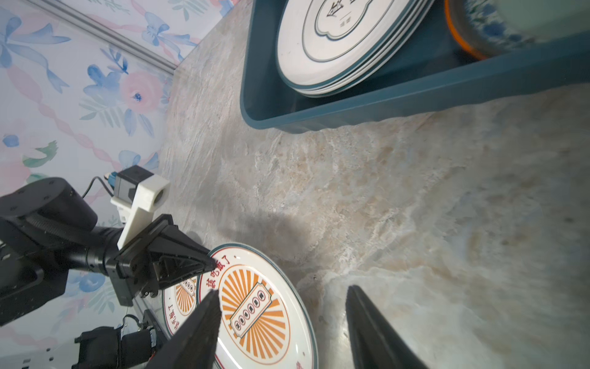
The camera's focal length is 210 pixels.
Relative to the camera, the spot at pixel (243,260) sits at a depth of 9.7 in.
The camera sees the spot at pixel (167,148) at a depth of 25.9 in.
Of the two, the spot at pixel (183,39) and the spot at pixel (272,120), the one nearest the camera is the spot at pixel (272,120).
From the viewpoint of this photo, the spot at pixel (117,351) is 17.0 in away.
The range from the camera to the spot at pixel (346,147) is 8.8 in.
